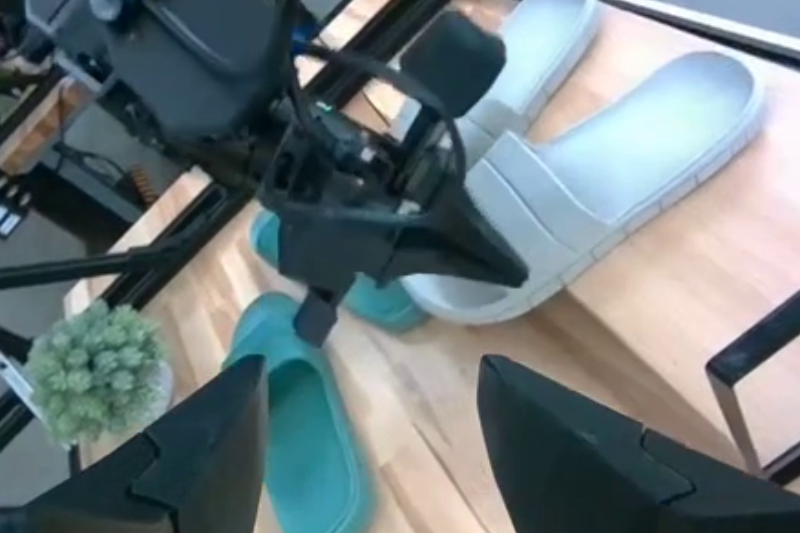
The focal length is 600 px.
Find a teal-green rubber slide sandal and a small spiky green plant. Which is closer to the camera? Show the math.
Teal-green rubber slide sandal: pixel (320, 482), depth ≈ 45.7 cm
Small spiky green plant: pixel (92, 364), depth ≈ 56.8 cm
Depths: 45.7 < 56.8
Closer to the camera: teal-green rubber slide sandal
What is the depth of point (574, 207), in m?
0.389
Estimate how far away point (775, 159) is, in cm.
35.4
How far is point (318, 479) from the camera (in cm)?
46.0
